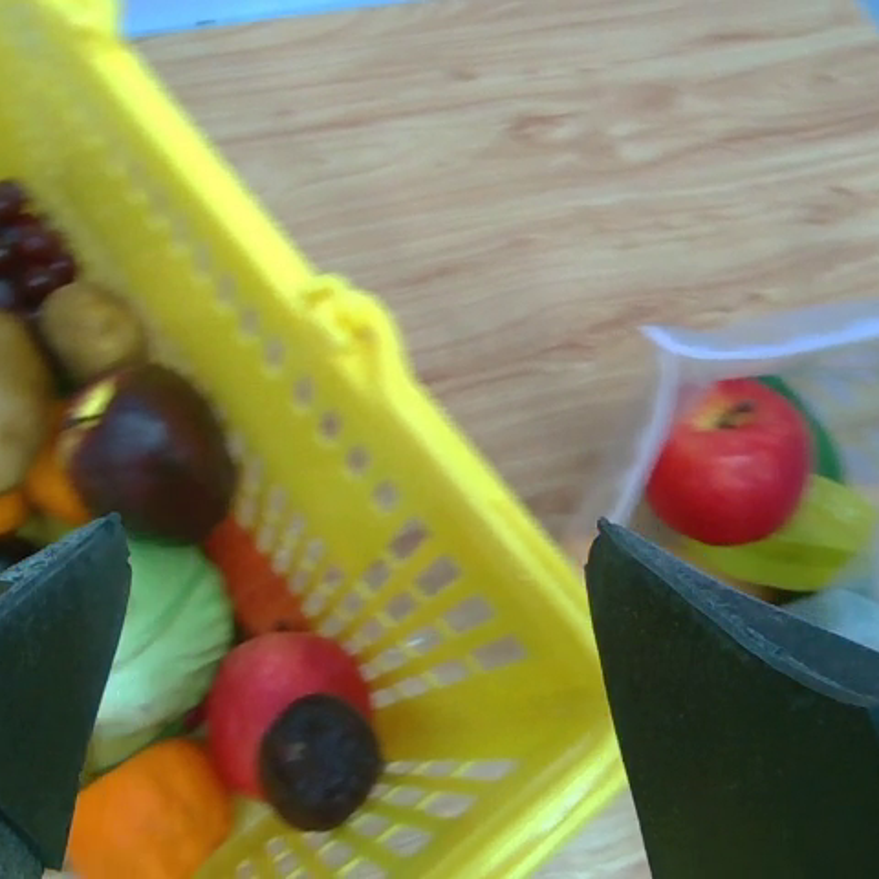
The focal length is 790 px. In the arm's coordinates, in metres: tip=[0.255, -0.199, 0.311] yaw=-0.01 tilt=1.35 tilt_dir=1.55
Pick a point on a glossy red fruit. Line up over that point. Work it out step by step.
Glossy red fruit: pixel (284, 667)
Where the gripper would land: (317, 692)
Gap right in the picture ≈ -0.013 m
Gap up in the picture ≈ 0.016 m
Picture right, in the arm's axes = (cos(yaw), sin(yaw)) = (cos(-0.01), sin(-0.01)) = (1.000, -0.010)
Picture up, in the arm's axes = (-sin(yaw), cos(yaw)) = (0.010, 1.000)
Move = gap right × picture right + gap up × picture up = -0.013 × (1.000, -0.010) + 0.016 × (0.010, 1.000) = (-0.013, 0.016) m
Target = tip + move = (0.255, -0.199) + (-0.013, 0.016) = (0.242, -0.183) m
Length of the move = √((-0.013)² + 0.016²) = 0.021 m
Lined up to begin with (within 0.02 m)? 0.021 ≥ 0.02, so no
